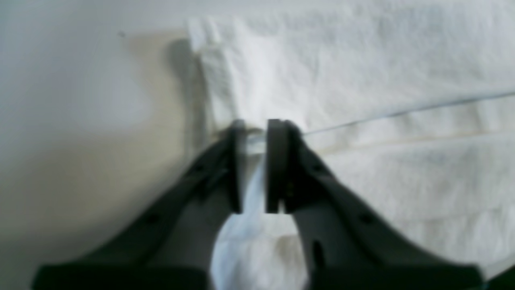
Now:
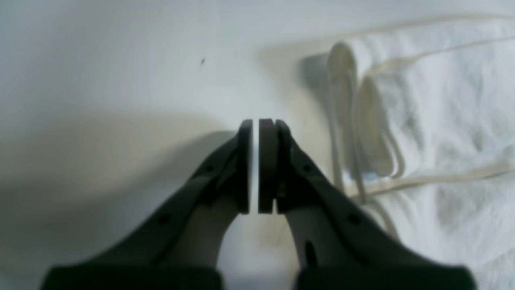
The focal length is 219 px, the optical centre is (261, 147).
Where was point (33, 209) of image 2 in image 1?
out of view
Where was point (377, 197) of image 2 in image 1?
hidden
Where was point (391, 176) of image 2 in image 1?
hidden
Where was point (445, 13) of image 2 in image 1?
out of view
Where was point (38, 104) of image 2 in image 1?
out of view
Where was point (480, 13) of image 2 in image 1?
out of view
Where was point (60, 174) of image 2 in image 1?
out of view
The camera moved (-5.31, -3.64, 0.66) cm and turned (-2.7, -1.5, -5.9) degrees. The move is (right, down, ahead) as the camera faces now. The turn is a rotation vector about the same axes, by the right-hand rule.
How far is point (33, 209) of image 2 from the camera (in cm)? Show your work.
Same point in image 1: out of view, so can't triangulate
Estimated depth ~ 13.8 cm
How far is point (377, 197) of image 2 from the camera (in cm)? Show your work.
Same point in image 1: hidden, so can't triangulate
Estimated depth ~ 12.8 cm
